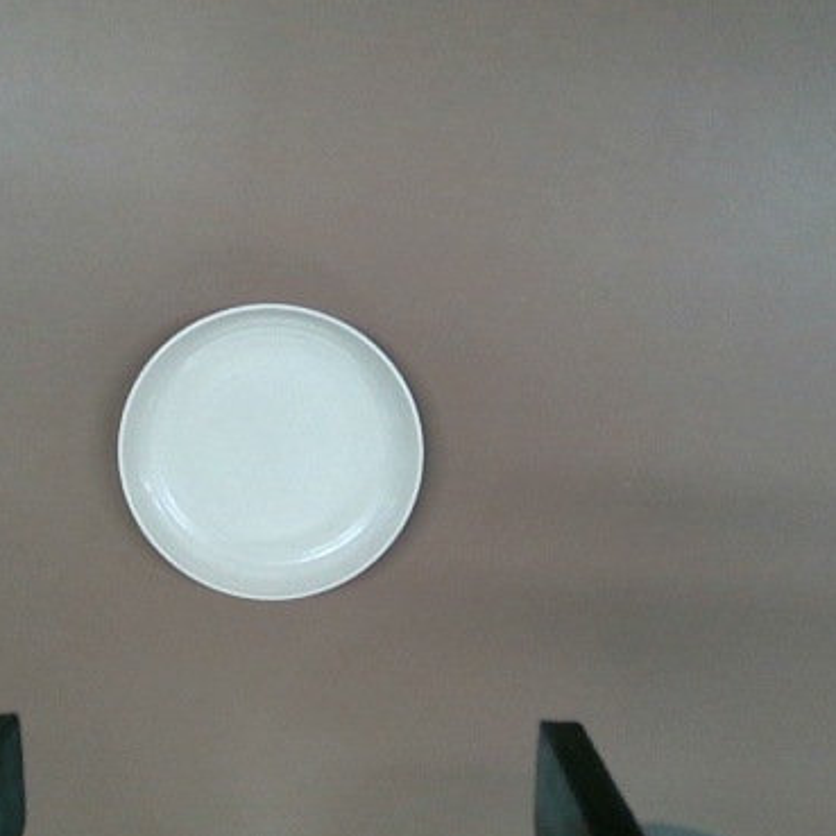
Work out how far the gripper fingertips are from the beige plate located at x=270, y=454. (in cm) Answer in JSON. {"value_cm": 43.2}
